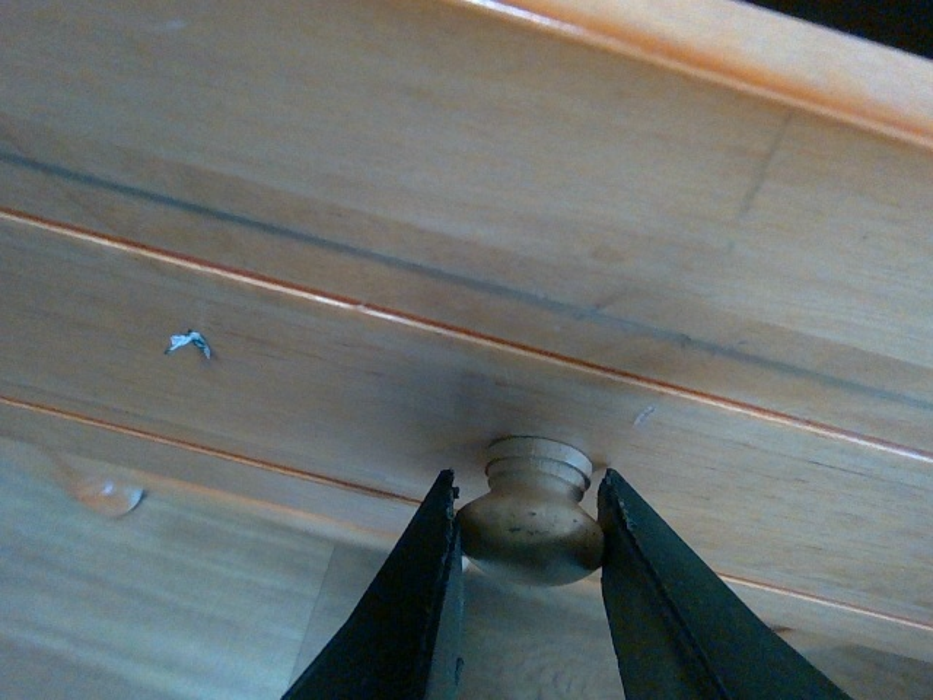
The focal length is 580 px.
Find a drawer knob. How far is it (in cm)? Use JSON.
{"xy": [532, 514], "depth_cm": 8.4}
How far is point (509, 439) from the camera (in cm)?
9.3
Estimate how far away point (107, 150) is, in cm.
6.1
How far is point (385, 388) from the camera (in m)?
0.086
